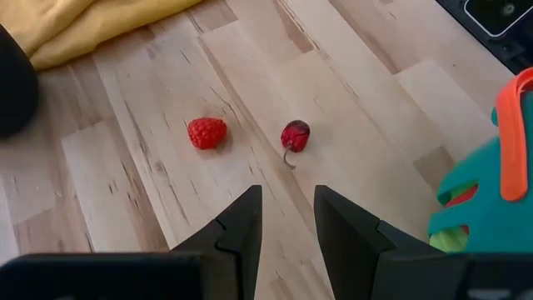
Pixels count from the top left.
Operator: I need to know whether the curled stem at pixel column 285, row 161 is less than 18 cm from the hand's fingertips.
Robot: Yes
